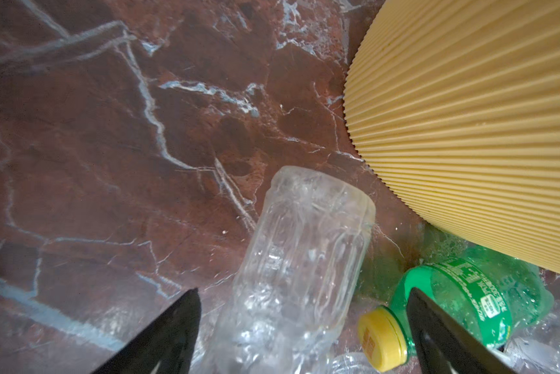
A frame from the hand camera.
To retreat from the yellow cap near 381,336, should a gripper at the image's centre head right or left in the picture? Left
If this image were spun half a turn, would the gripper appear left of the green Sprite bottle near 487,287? No
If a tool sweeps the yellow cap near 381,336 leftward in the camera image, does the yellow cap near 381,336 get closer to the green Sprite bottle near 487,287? No
